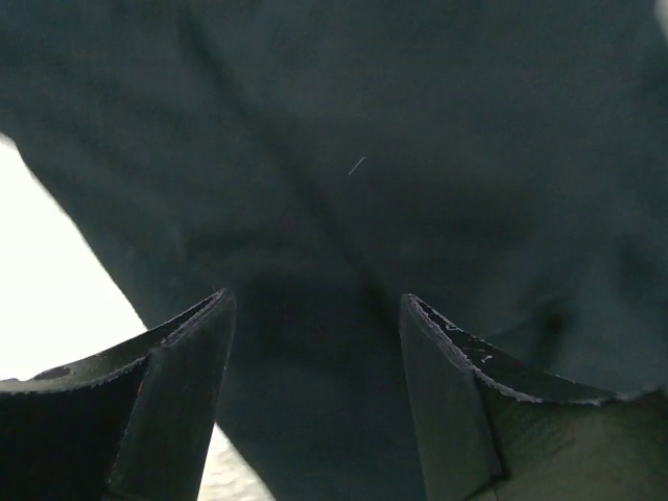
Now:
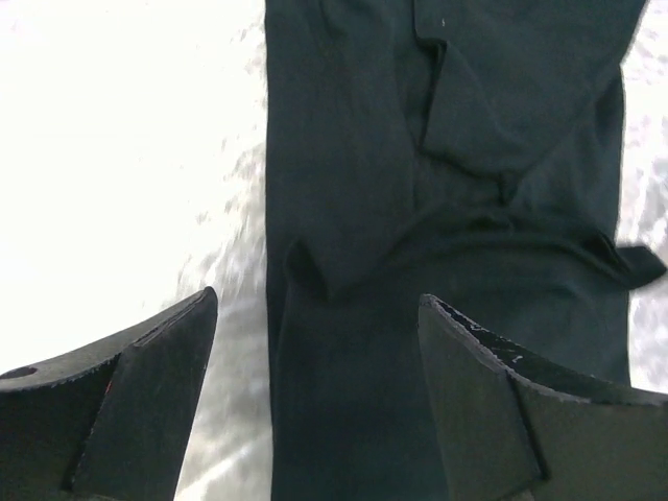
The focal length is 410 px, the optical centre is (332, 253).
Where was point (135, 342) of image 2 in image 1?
on the gripper
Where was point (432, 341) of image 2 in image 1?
on the gripper
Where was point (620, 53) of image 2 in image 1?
out of view
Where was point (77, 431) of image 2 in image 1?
on the gripper
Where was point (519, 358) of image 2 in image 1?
on the gripper
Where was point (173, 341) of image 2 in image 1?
on the gripper
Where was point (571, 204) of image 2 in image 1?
out of view
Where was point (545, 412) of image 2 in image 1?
on the gripper
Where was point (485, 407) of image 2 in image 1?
on the gripper
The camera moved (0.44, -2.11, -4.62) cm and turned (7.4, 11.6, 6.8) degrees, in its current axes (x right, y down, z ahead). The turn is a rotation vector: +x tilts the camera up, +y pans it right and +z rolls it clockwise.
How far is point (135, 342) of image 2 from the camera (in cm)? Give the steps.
Same point in image 1: it moves with the camera, so can't triangulate
Estimated depth ~ 9.4 cm
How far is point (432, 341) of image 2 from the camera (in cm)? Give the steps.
Same point in image 1: it moves with the camera, so can't triangulate
Estimated depth ~ 13.0 cm
